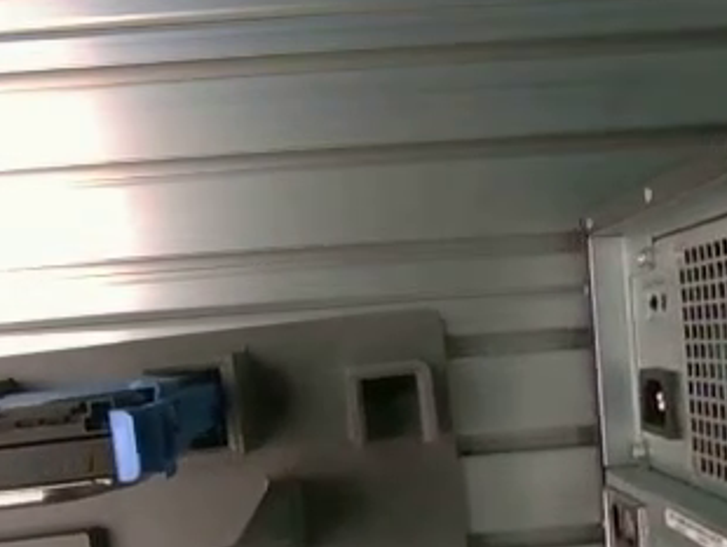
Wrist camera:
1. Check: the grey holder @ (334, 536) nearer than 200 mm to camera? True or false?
False
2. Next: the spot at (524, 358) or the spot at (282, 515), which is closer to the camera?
spot at (282, 515)
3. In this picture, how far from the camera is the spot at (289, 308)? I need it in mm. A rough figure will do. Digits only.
373
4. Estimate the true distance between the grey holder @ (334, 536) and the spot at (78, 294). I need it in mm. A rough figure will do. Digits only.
140
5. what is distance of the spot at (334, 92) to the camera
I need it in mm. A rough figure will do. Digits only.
379
